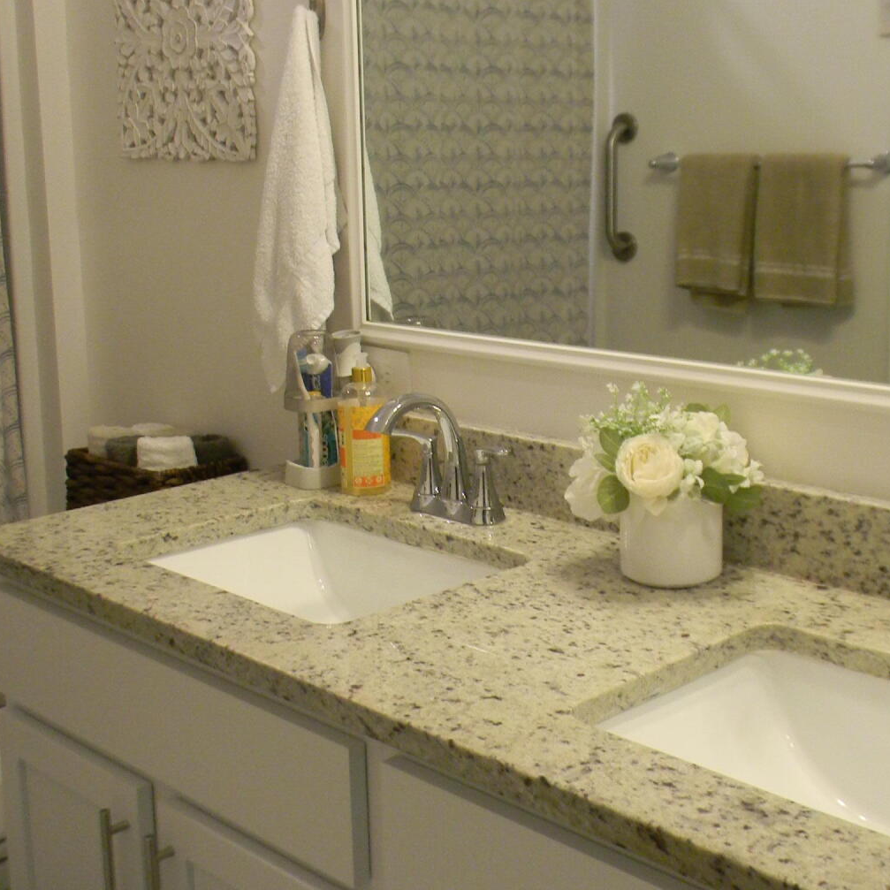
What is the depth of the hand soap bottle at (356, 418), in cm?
201.8
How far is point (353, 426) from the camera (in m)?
1.984
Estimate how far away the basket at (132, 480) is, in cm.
241.9
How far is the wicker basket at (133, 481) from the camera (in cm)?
241.9
